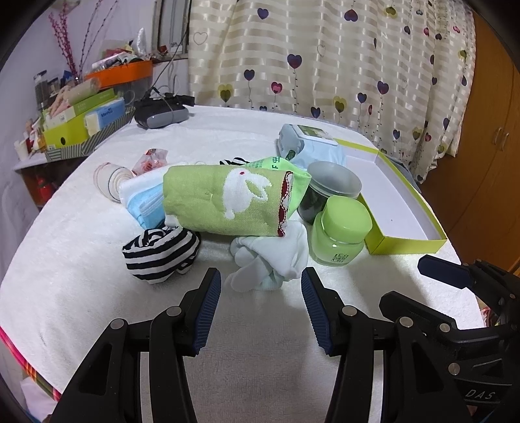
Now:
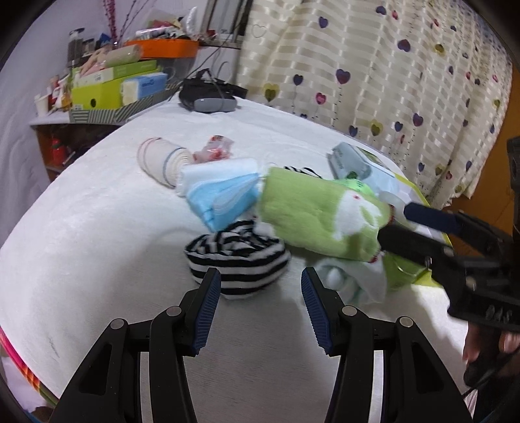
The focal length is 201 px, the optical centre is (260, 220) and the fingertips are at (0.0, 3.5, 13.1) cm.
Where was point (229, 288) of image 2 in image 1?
[147, 274]
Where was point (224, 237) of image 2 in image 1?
[149, 234]
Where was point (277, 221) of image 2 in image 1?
[175, 212]
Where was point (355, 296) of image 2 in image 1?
[269, 273]
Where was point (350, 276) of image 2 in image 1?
[256, 252]
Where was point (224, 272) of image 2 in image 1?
[143, 261]
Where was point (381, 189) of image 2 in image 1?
[319, 160]
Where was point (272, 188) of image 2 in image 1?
[166, 185]
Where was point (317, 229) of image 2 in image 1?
[210, 212]
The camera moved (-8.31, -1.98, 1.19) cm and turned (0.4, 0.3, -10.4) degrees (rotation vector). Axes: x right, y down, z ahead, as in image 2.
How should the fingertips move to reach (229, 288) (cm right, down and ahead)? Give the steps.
Match in image 1: (147, 274)
Lens distortion: too large to triangulate
Estimated depth: about 14.0 cm
Right of the camera: about -2.2 cm
Down from the camera: about 4.9 cm
From the fingertips = (right, down, depth) - fingertips = (-2.2, 4.9, 14.0) - (0.0, 3.5, 13.1) = (-2.2, 1.4, 0.9) cm
Between the fingers? maybe
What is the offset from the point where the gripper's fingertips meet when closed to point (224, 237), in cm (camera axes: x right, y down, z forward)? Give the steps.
Match in image 1: (149, 234)
Lens distortion: too large to triangulate
Estimated depth: about 16.7 cm
Right of the camera = (x - centre x) * depth / focal length = (224 - 260) * 16.7 / 201 = -3.0 cm
Down from the camera = (y - centre y) * depth / focal length = (237 - 220) * 16.7 / 201 = 1.4 cm
From the fingertips = (right, down, depth) - fingertips = (-3.0, 1.4, 16.7) - (0.0, 3.5, 13.1) = (-3.0, -2.1, 3.6) cm
Between the fingers? no
